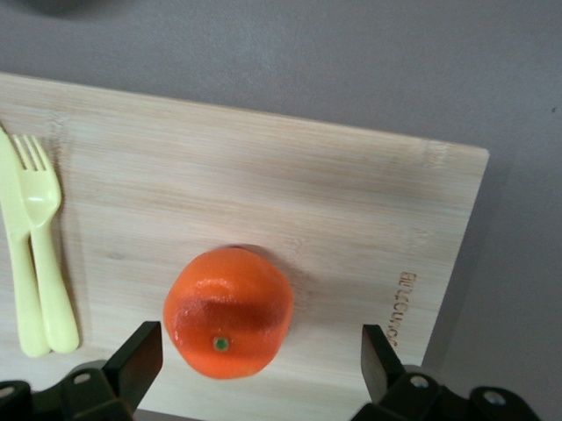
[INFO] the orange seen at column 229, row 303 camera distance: 17.8 cm
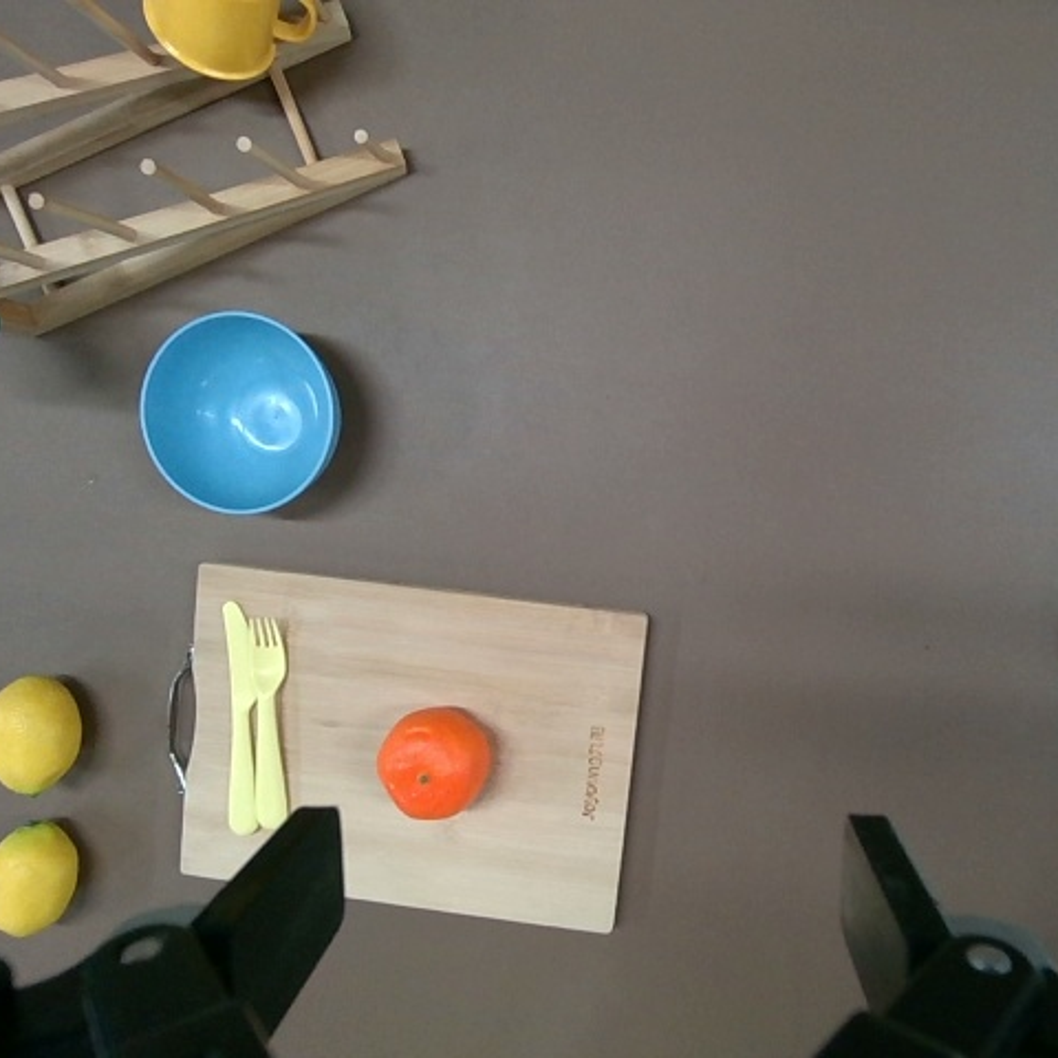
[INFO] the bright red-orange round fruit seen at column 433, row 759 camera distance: 56.3 cm
